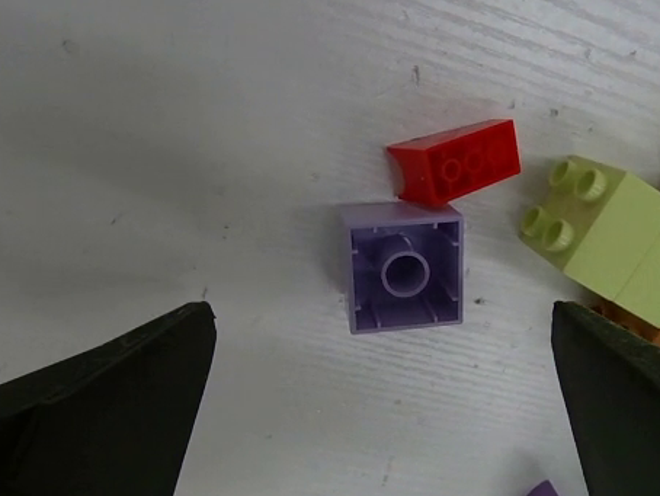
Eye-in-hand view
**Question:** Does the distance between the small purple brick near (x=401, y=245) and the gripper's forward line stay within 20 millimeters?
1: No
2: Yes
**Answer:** 2

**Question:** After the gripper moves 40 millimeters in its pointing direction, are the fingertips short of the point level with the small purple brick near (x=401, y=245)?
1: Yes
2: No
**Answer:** 2

